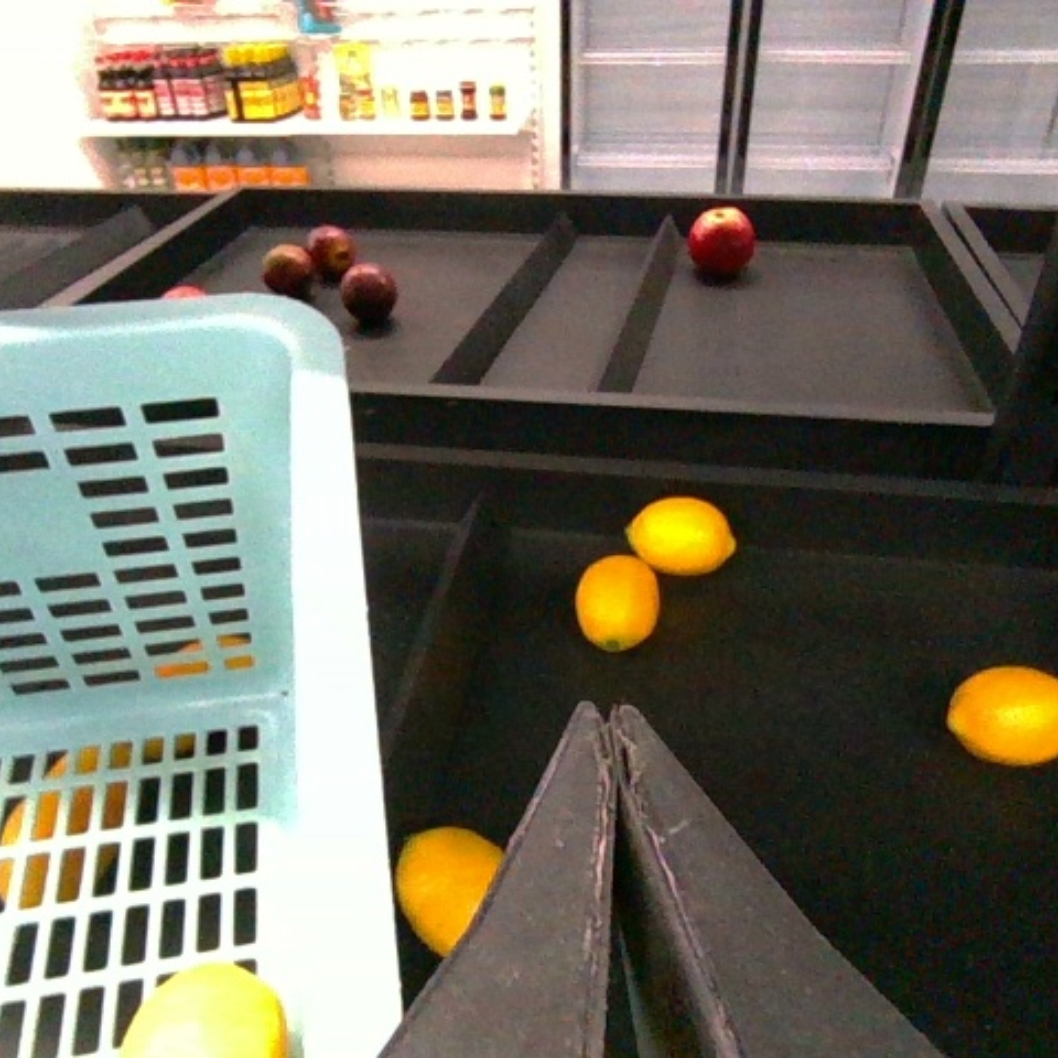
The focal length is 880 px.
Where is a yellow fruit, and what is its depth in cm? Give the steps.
Location: (1015, 715)
Opposite edges: (1016, 666), (1016, 763)
Apparent size = 763 - 666 = 97 px
Actual size ≈ 6.6 cm
Distance = focal length × actual size / apparent size = 880 × 6.6 / 97 = 59.9 cm
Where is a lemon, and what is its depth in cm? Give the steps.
Location: (682, 538)
Opposite edges: (650, 505), (716, 570)
Apparent size = √((716 - 650)² + (570 - 505)²) = 93 px
Actual size ≈ 8.0 cm
Distance = focal length × actual size / apparent size = 880 × 8.0 / 93 = 75.7 cm
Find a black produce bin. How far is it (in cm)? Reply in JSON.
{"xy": [1034, 913], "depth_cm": 51.7}
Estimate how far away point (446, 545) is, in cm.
78.9
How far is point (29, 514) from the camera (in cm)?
32.1
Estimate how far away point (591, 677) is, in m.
0.687
